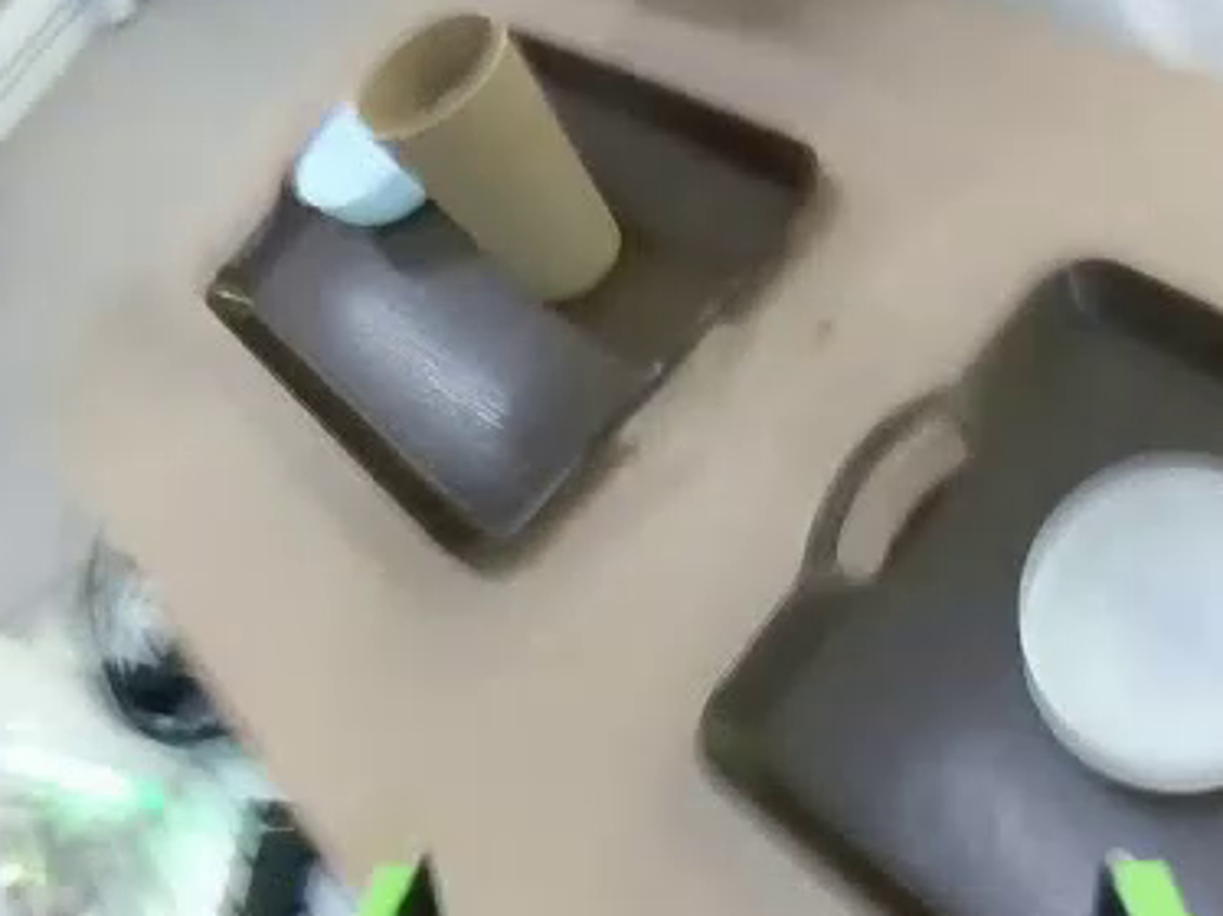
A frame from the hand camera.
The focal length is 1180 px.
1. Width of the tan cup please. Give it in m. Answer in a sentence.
A grasp on the tan cup requires a jaw opening of about 0.068m.
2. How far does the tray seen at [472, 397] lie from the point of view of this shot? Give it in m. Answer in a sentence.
The tray seen at [472, 397] has a depth from the camera of 0.628m.
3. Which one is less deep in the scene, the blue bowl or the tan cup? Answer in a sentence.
The blue bowl and the tan cup differ in depth, and the closer of them is the tan cup.
